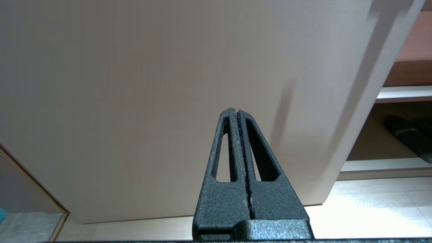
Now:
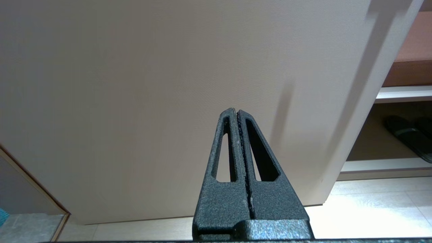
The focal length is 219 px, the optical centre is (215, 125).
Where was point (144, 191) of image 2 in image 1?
[144, 190]
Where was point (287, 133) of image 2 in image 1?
[287, 133]
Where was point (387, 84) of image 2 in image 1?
[388, 84]
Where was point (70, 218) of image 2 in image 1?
[69, 217]
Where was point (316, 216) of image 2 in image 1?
[316, 216]
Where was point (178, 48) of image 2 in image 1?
[178, 47]
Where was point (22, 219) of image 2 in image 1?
[21, 218]
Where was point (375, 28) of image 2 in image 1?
[377, 27]
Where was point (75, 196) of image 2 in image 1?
[75, 195]
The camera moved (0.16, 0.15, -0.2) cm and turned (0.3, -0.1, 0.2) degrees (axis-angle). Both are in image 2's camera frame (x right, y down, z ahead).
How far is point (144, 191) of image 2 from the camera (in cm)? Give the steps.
Match in image 1: (144, 190)
Lens distortion: small
With the camera's turn undone = (144, 190) rotated by (-0.3, 0.1, -0.2) degrees = (145, 191)
Disparity in x = 145 - 144 = 1 px, too small to triangulate
Depth ~ 69.7 cm
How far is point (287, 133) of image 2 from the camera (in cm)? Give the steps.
Match in image 1: (287, 133)
Lens distortion: small
With the camera's turn undone = (287, 133) rotated by (-0.3, 0.1, -0.2) degrees = (287, 134)
Disparity in y = 134 - 133 = 1 px, too small to triangulate
Depth ~ 57.2 cm
